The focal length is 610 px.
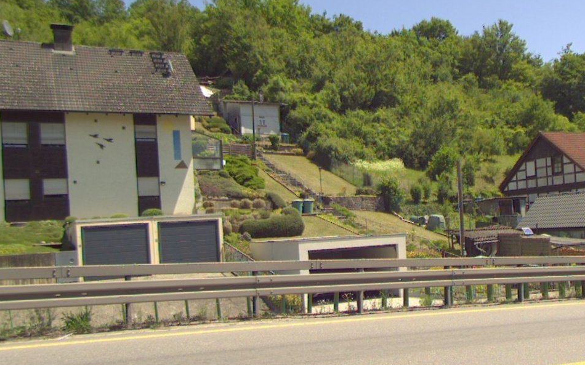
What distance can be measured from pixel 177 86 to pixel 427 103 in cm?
3698

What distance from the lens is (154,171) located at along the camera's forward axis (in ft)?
113

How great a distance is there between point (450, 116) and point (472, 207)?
2626 centimetres

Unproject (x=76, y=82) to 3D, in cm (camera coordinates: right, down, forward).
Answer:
(-1168, -517, 3443)

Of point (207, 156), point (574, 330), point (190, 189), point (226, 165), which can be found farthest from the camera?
point (226, 165)

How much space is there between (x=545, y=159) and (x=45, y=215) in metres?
37.3

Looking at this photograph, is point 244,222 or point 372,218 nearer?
point 244,222

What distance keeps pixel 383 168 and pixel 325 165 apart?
210 inches

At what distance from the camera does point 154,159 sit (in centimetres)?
3467

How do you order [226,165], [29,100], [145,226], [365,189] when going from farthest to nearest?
[365,189], [226,165], [29,100], [145,226]

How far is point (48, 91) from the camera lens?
33191 mm

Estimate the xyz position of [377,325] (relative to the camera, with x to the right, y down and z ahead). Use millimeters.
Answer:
(1202, 1934, 8381)

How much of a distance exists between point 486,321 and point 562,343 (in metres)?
1.66

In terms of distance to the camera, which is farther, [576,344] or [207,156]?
[207,156]

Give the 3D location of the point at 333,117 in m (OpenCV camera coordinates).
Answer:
(4.40, -6.44, 63.49)

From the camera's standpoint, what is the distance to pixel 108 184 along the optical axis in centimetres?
3365

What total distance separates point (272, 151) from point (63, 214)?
2840 centimetres

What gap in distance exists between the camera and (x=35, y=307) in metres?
8.65

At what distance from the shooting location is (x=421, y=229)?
3838 centimetres

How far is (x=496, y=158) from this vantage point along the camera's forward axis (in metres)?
67.5

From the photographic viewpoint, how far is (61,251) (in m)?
24.5

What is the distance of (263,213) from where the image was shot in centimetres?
3425

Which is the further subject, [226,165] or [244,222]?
[226,165]
